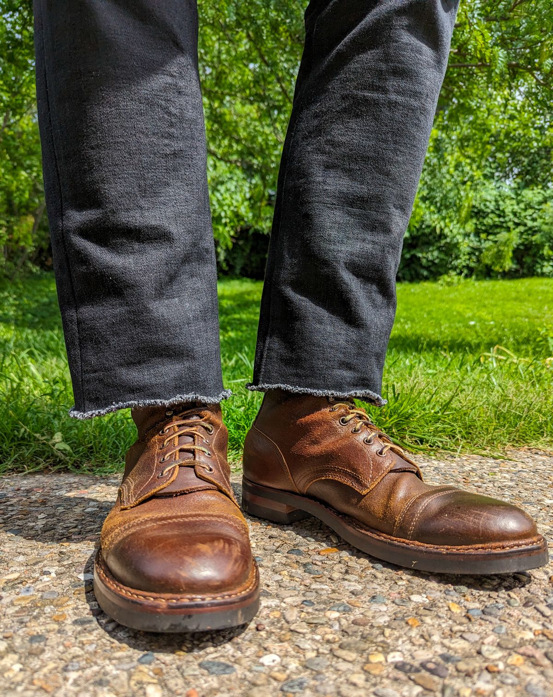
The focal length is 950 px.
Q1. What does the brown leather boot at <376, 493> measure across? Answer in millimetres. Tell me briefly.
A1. 93 mm, roughly.

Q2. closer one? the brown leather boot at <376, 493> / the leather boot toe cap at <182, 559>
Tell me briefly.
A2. It looks like the leather boot toe cap is nearer.

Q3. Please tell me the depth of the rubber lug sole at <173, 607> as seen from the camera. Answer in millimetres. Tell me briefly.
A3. Its depth is about 660 mm.

